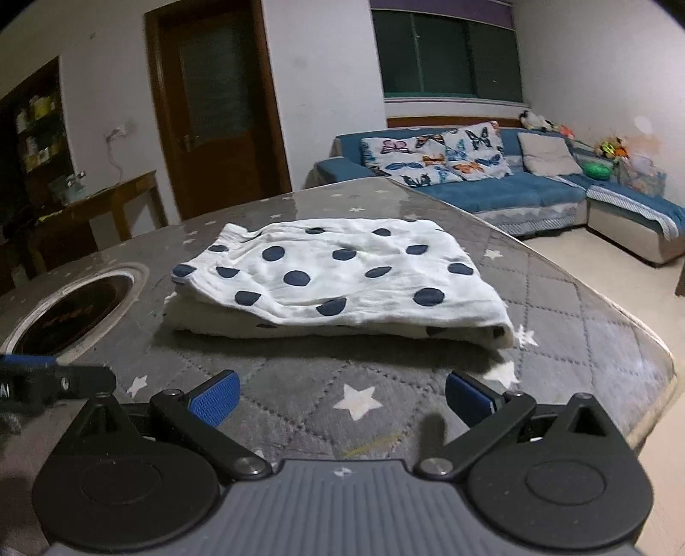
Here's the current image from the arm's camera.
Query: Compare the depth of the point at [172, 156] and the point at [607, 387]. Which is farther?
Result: The point at [172, 156].
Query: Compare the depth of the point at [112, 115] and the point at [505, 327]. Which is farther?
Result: The point at [112, 115].
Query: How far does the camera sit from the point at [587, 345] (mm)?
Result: 166 mm.
